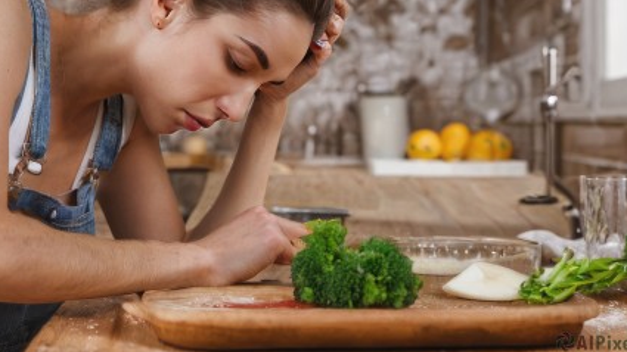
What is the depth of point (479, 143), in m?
3.330
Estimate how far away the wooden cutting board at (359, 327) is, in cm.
79.6
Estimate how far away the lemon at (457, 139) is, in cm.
330.3
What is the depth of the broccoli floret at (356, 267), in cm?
86.7
